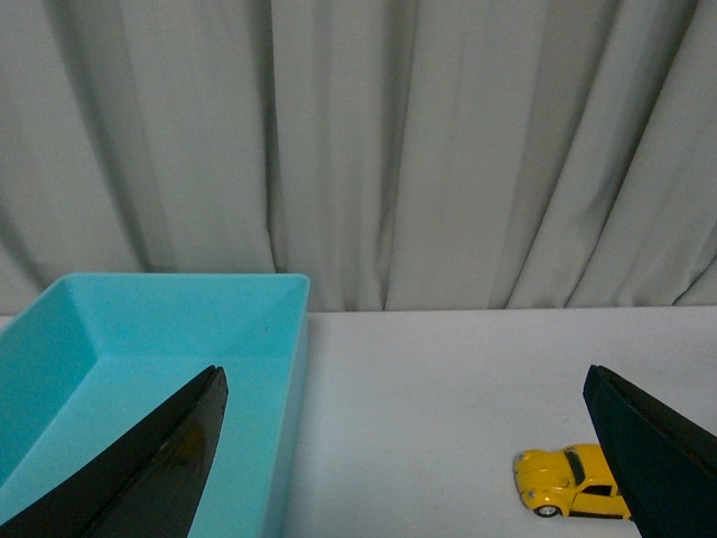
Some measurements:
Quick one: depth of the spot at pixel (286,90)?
38.0 centimetres
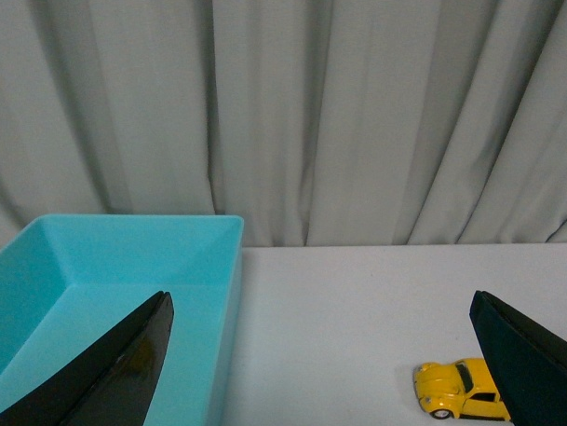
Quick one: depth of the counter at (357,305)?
44.3 centimetres
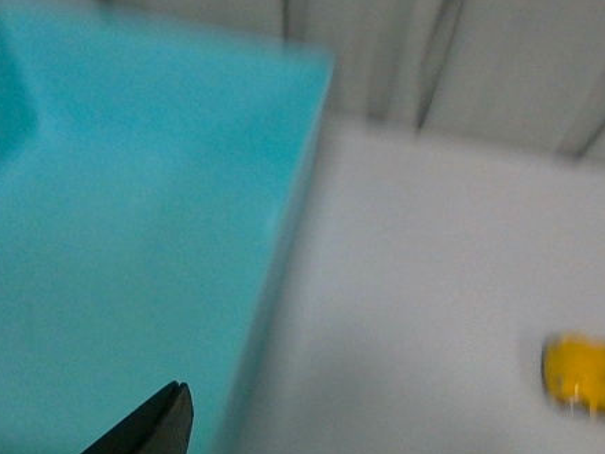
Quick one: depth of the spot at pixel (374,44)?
43.8 centimetres
